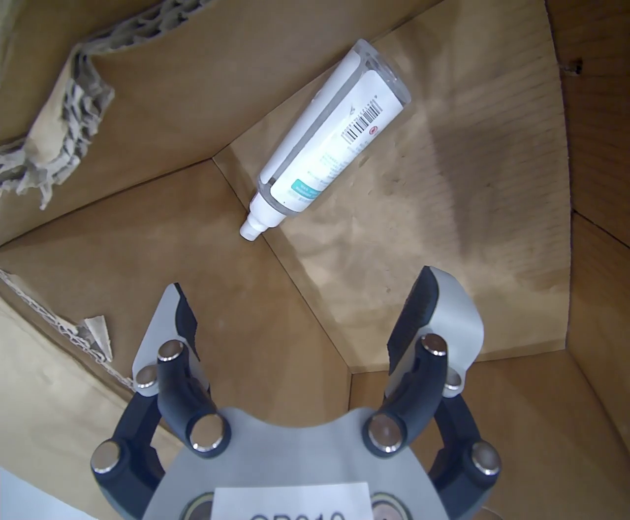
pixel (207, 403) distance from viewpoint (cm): 7
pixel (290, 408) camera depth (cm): 19
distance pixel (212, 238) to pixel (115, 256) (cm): 6
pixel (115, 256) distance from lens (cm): 11
